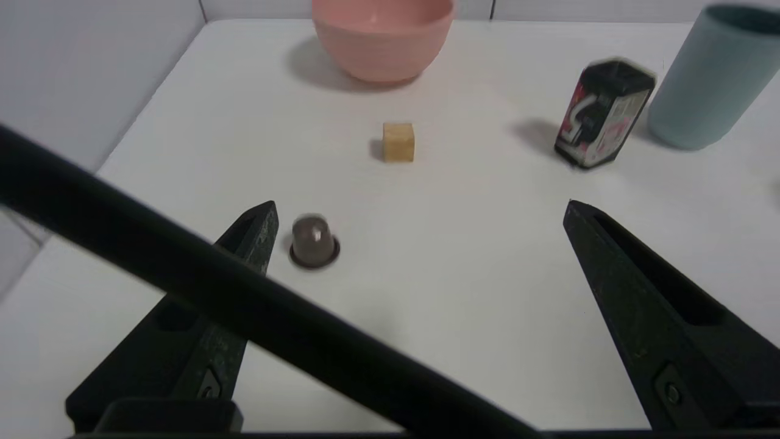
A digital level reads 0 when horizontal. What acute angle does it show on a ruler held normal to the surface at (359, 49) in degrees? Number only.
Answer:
16
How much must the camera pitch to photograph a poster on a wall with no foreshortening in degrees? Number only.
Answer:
48
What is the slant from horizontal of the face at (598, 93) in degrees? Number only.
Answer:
88
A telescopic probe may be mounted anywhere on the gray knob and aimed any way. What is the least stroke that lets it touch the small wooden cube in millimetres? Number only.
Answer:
95
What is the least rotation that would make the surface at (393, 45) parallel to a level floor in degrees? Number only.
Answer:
73
